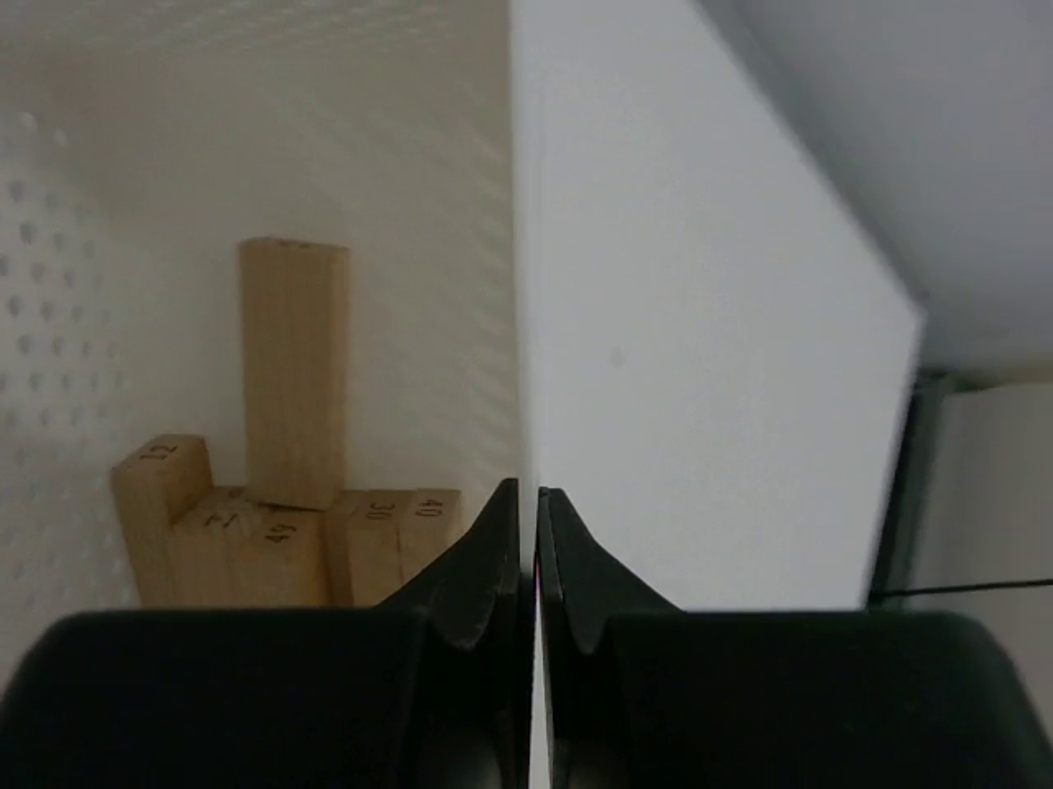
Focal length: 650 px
If you pull the block @ (293,283) toward the centre of the photo, on which side of it are you, left or right?
Answer: right
Where would you grab the block @ (293,283), its left or right side, to pull it in toward the middle of the image?
Answer: right
